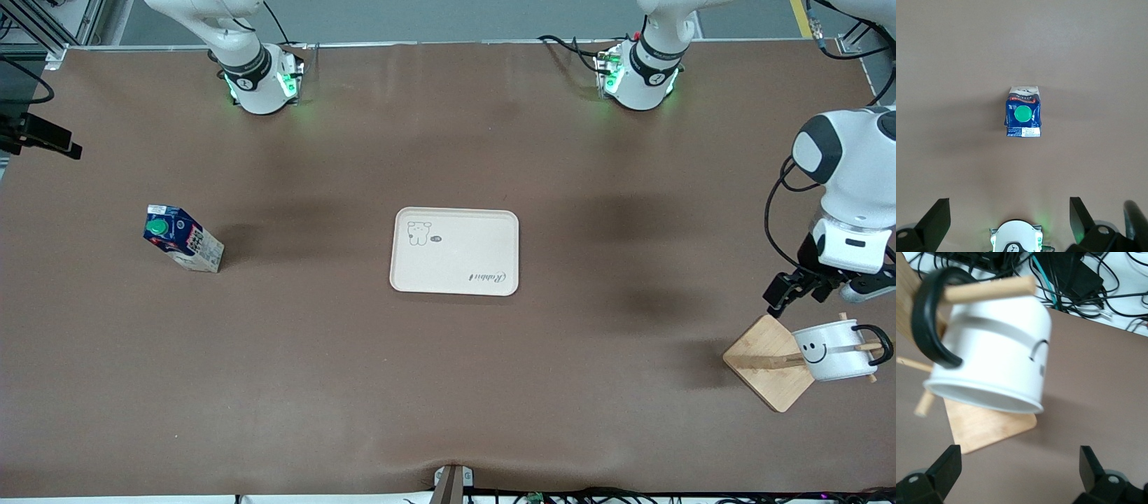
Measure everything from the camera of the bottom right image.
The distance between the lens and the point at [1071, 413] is 40.8 centimeters.
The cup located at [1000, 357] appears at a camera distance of 13.6 centimeters.
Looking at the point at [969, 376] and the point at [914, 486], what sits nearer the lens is the point at [914, 486].
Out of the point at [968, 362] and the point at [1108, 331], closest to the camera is the point at [968, 362].
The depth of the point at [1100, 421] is 40.0 centimeters.
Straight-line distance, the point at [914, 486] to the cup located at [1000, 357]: 8.5 centimeters.
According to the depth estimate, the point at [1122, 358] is 44.4 centimeters from the camera.
